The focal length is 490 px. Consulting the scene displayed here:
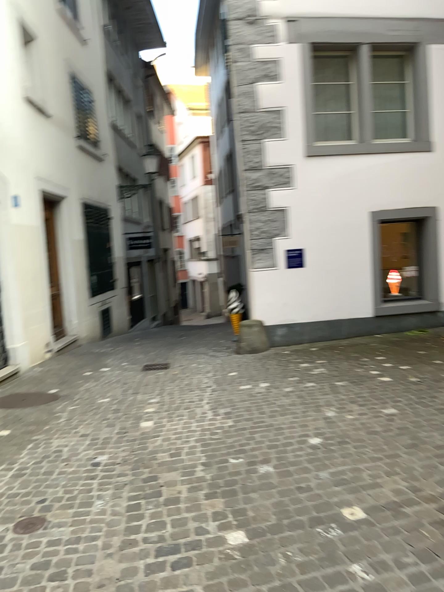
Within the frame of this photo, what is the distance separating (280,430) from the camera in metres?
3.65

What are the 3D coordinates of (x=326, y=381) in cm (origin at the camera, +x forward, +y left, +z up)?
(485, -103, -90)

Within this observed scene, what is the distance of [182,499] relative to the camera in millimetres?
2744

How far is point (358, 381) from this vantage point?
470cm

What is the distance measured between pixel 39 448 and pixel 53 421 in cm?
67

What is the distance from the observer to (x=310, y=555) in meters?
2.12

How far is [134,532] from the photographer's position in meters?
2.46

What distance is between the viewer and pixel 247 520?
8.03ft

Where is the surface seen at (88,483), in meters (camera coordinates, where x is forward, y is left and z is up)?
(3.06, 0.82, -1.20)

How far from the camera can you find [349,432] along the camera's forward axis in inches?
136

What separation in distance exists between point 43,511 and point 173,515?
75 centimetres

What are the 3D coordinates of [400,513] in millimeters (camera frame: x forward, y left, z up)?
(2361, -855, -1069)

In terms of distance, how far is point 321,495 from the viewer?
2.61m

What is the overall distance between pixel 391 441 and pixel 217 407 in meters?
1.66

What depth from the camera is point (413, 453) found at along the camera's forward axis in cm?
301
